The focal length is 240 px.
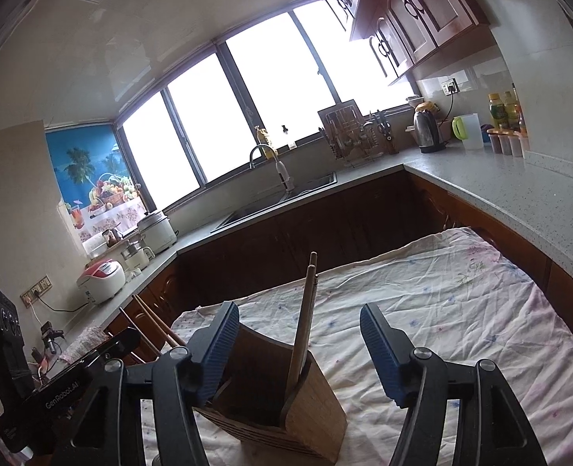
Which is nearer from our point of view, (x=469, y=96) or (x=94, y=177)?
(x=469, y=96)

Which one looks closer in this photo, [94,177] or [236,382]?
[236,382]

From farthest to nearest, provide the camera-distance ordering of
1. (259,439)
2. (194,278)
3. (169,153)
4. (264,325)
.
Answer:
(169,153), (194,278), (264,325), (259,439)

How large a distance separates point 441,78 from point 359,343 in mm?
1628

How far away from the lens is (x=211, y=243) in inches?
54.58

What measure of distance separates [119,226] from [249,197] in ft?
3.97

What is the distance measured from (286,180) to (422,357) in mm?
1578

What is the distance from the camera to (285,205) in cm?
123.0

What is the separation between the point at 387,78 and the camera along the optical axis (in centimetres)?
133.6

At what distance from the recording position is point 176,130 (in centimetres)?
191.6

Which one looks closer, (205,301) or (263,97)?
(205,301)

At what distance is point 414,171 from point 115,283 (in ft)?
5.43

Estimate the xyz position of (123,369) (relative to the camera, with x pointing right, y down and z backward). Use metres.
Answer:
(-0.060, 0.048, -0.062)

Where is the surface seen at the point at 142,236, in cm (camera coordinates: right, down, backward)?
(-112.6, 1.4, -164.8)

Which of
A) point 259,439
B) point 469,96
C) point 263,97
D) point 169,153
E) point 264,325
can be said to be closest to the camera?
point 259,439

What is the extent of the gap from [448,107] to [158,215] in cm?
222.8

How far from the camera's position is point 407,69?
0.96 metres

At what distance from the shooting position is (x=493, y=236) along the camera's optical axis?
40.8 cm

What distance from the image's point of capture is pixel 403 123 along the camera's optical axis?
1379 mm

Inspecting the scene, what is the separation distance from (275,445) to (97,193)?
7.326 ft

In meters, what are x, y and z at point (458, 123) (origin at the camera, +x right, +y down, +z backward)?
(0.742, -0.493, -0.774)

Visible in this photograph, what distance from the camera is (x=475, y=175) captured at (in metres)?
0.54

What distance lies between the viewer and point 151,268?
4.324ft
